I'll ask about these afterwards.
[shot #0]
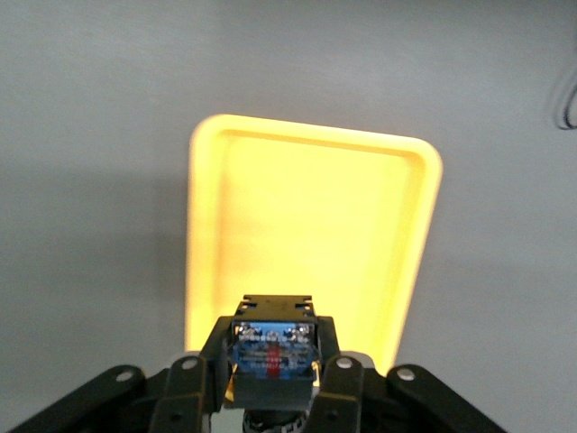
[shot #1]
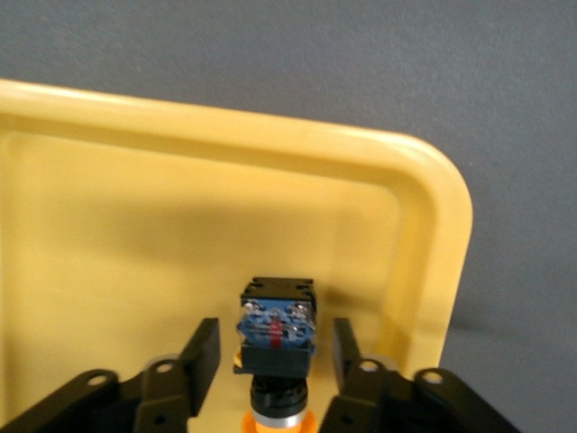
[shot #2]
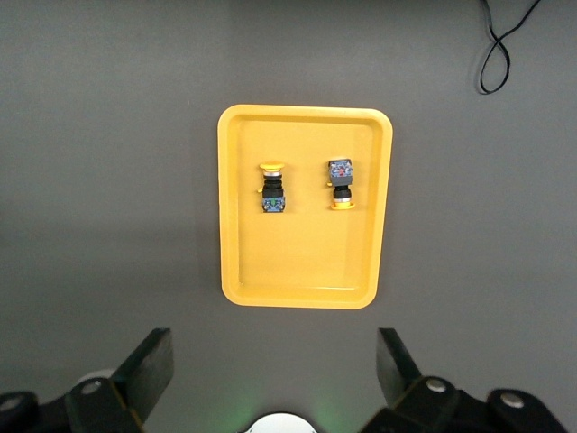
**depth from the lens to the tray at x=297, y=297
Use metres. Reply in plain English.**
The distance from the camera to the tray at x=297, y=297 is 0.614 m.

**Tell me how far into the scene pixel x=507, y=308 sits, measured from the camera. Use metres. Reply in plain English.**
From the viewpoint of this photo, pixel x=507, y=308 is 0.628 m away.

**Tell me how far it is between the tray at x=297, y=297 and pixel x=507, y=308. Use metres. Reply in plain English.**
In the real scene, the tray at x=297, y=297 and pixel x=507, y=308 are separated by 0.383 m, point to point.

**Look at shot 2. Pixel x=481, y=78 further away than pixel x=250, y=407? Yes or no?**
no

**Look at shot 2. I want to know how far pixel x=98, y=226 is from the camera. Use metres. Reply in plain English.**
From the lens, pixel x=98, y=226 is about 0.605 m away.

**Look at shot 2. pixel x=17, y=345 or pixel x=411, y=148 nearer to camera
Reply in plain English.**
In the comparison between pixel x=17, y=345 and pixel x=411, y=148, the closer to the camera is pixel x=411, y=148.

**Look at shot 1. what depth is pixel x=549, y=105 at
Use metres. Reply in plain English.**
Pixel x=549, y=105 sits 0.157 m from the camera.

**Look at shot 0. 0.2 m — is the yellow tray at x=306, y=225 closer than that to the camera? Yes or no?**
no

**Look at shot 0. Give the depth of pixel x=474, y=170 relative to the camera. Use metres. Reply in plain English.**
The camera is separated from pixel x=474, y=170 by 0.404 m.

